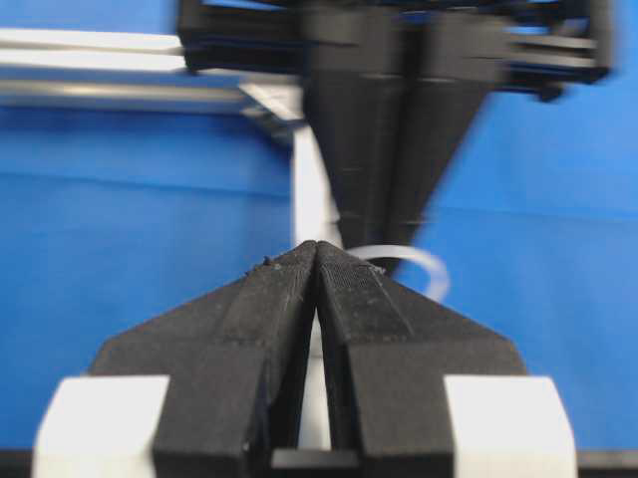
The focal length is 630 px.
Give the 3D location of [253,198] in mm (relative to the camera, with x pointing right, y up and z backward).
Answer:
(-27, 18, -315)

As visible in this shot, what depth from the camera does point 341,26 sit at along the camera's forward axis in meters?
0.19

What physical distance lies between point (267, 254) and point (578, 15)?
0.16 metres

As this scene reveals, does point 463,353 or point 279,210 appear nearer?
point 463,353

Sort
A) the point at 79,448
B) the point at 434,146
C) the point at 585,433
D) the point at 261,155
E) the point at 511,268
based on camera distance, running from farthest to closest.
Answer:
the point at 261,155 > the point at 511,268 > the point at 585,433 > the point at 434,146 > the point at 79,448

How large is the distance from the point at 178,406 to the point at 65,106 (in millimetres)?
312

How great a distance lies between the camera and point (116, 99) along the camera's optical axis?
34.0cm

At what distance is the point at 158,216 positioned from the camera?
11.87 inches

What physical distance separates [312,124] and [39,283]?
0.14m

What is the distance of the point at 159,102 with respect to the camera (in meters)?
0.34

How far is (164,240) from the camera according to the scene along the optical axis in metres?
0.29

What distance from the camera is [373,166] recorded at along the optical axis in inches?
8.09

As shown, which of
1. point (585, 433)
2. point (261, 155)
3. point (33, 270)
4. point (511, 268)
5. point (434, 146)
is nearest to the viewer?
point (434, 146)

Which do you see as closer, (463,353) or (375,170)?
(463,353)

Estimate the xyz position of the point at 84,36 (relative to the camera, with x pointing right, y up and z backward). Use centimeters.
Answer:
(-12.2, 10.8, -34.4)

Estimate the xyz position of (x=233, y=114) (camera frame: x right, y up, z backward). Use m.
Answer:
(-0.041, 0.067, -0.352)

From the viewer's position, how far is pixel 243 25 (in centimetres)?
19.8

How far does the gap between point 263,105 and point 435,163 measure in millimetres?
153

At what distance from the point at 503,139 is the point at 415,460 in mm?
328

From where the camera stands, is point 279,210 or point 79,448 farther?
point 279,210

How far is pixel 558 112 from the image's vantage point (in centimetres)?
38.4

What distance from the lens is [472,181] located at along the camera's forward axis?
338mm

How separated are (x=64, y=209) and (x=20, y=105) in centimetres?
8.1
